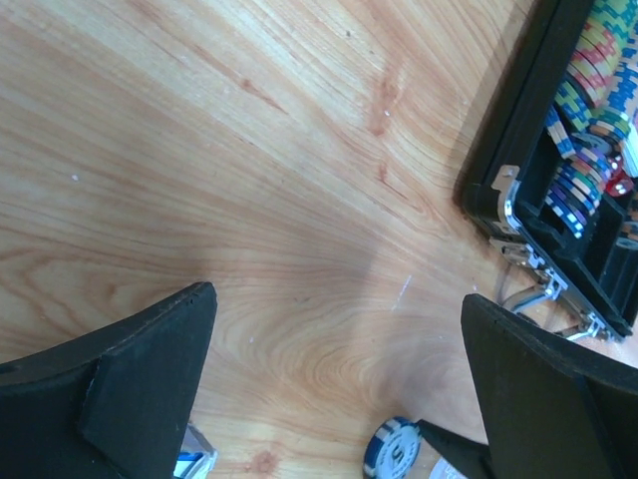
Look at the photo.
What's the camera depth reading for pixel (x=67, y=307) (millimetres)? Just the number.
130
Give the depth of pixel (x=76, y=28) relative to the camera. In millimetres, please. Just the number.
118
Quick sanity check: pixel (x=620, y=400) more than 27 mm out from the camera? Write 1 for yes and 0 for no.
1
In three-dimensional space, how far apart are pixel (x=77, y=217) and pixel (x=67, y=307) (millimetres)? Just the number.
27
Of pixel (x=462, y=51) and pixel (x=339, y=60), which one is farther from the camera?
pixel (x=462, y=51)
